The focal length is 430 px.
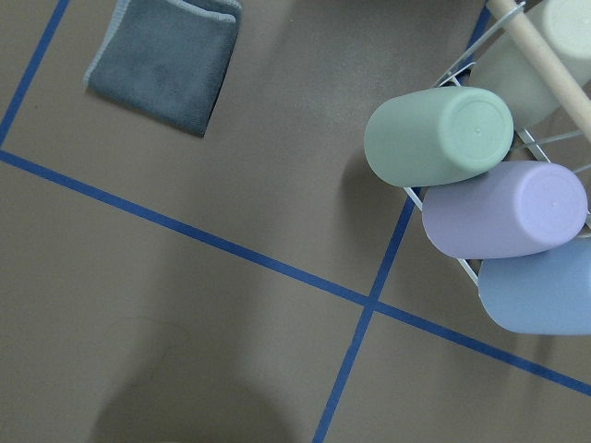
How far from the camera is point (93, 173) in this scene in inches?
16.39

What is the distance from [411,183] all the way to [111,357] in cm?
31.9

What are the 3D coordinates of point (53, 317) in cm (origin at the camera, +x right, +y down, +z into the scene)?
(-23.3, 9.3, 40.8)

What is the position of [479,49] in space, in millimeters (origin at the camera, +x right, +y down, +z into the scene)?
(184, -172, 429)

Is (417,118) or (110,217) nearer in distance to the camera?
(417,118)

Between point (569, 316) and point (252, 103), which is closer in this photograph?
point (569, 316)

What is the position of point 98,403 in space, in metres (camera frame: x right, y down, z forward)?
(-0.188, 0.174, 0.404)

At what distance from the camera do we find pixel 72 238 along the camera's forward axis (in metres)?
0.41

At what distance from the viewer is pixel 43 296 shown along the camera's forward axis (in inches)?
16.08

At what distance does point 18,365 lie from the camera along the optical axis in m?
0.40

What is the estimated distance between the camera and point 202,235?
0.41m

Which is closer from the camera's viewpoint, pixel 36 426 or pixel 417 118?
pixel 417 118

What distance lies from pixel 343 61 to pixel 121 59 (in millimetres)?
216

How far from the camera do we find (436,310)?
1.362 feet

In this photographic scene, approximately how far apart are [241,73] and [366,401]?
34.2cm

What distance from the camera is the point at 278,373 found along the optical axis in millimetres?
409

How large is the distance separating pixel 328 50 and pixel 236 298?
0.861ft

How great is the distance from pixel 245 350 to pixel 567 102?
32.8cm

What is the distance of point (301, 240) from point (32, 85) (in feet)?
1.00

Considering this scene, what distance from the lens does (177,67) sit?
414 mm

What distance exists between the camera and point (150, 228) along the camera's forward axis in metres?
0.41
